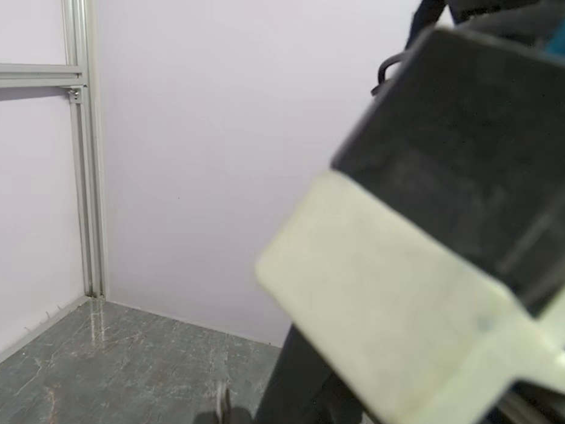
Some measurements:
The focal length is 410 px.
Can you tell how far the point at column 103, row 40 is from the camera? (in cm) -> around 66.2 cm
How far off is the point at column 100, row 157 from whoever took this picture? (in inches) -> around 28.3 in
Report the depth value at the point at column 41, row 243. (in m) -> around 0.648 m
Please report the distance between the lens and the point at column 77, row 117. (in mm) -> around 682 mm
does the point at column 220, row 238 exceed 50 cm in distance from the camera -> yes
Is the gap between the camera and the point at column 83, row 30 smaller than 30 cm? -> no
